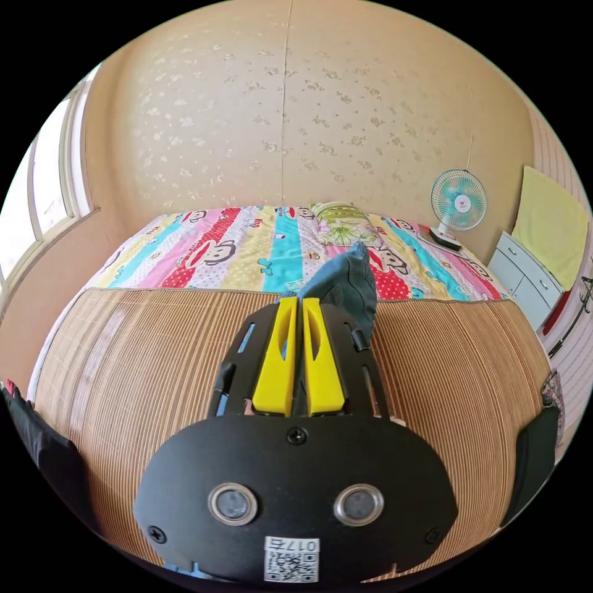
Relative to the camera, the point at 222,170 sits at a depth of 33.9 inches.
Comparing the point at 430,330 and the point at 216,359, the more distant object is the point at 430,330.
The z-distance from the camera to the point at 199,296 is 18.1 inches.
